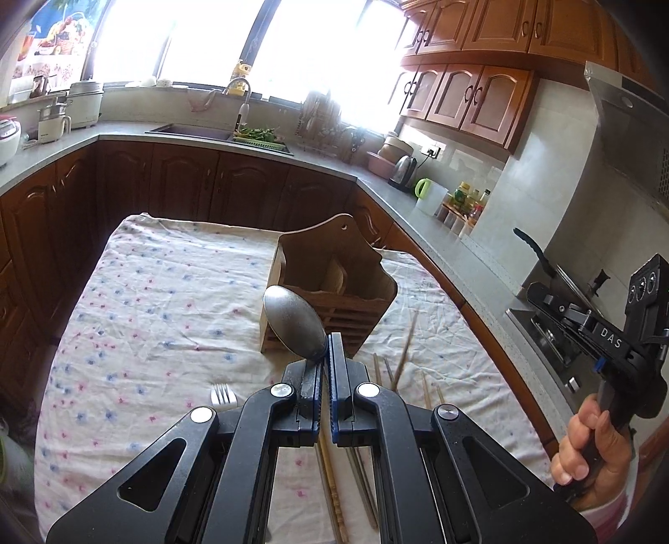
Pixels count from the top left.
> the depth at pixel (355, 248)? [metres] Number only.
0.331
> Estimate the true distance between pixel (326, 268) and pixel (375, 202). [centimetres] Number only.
87.4
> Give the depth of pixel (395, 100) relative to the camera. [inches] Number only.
57.4
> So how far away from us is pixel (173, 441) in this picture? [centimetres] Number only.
4.8
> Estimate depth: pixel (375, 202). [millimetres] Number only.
1115
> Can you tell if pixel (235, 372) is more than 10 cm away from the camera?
yes
